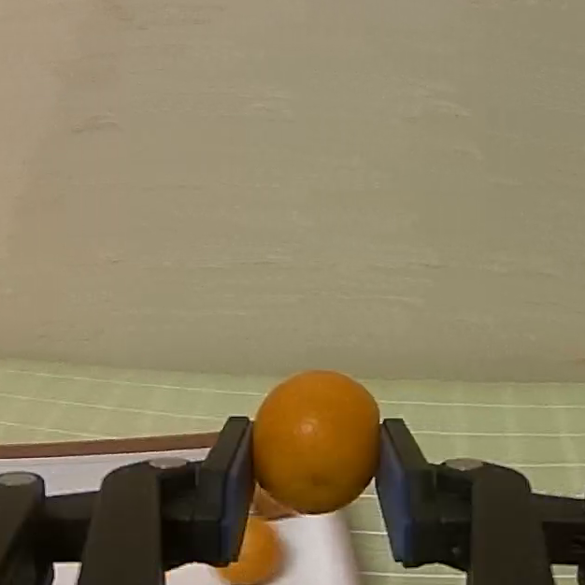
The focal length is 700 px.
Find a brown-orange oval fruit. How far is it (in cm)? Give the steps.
Position in the image: (317, 421)
Edges: (313, 513), (316, 371)
Apparent span = √((316 − 313)² + (513 − 371)²) = 142 px
Actual span ≈ 3.2 cm
Depth = focal length × actual span / apparent span = 700 × 3.2 / 142 = 15.8 cm
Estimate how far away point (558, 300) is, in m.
0.54
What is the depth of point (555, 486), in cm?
41.8
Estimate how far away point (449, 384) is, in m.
0.54
